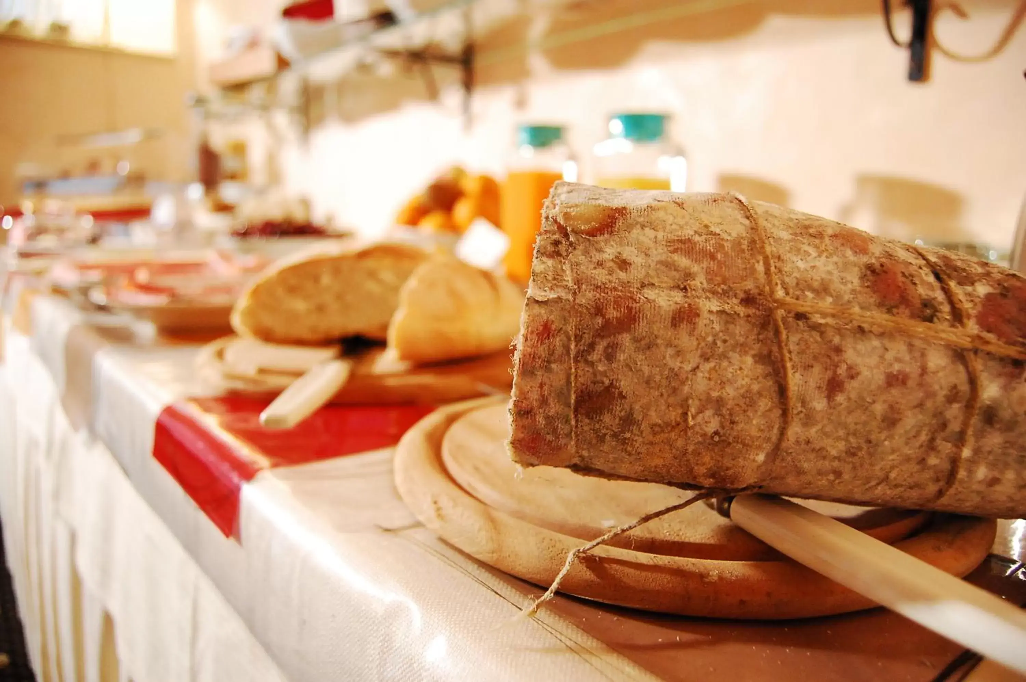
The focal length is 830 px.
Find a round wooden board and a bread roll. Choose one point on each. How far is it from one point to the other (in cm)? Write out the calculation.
Round wooden board: at (637, 566), depth ~ 42.3 cm
Bread roll: at (328, 293), depth ~ 80.2 cm
Gap in the image plane ~ 29.1 cm
Depth gap = 80.2 - 42.3 = 37.9 cm
Total distance = sqrt(gap in the image plane**2 + depth gap**2) = sqrt(29.1**2 + 37.9**2) = 47.8 cm
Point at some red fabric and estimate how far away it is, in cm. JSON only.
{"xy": [251, 447], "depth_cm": 59.6}
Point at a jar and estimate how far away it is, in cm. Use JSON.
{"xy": [530, 191], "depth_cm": 116.0}
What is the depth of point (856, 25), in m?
0.98
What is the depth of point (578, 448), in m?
0.42
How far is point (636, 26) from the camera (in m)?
1.27
